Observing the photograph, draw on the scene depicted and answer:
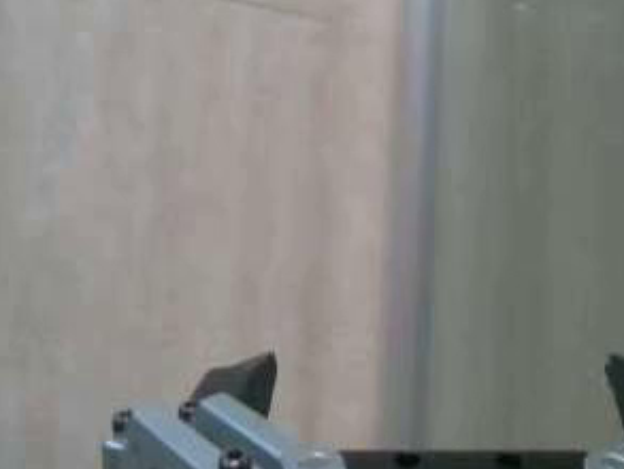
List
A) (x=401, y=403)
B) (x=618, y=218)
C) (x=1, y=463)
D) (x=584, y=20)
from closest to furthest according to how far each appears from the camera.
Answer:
(x=618, y=218) → (x=584, y=20) → (x=1, y=463) → (x=401, y=403)

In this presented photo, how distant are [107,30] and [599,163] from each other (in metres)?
0.477

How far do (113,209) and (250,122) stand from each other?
0.148 meters

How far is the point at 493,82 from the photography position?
0.757m

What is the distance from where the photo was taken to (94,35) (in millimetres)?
699

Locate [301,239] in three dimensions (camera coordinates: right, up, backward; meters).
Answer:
(-0.011, -0.003, -0.756)

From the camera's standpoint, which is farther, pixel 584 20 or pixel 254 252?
pixel 254 252

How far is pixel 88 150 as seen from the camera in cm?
70.1

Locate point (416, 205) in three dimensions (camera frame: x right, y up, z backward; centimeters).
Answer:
(11.6, 2.4, -76.3)

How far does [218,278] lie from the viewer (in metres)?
0.735

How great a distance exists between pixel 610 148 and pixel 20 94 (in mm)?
533

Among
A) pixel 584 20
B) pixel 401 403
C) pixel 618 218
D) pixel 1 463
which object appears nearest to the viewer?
pixel 618 218

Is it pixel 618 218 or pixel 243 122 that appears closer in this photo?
pixel 618 218

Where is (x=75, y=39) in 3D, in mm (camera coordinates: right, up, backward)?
(-228, 143, -695)

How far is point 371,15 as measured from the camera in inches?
30.48

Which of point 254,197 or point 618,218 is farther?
point 254,197

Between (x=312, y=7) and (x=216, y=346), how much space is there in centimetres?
28.9

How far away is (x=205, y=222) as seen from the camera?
0.729 meters

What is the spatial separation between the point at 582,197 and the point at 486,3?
0.290 metres

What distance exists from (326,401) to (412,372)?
9.5 centimetres

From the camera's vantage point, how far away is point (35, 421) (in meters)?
0.694

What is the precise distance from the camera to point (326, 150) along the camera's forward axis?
0.763 m

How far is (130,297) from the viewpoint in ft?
2.339
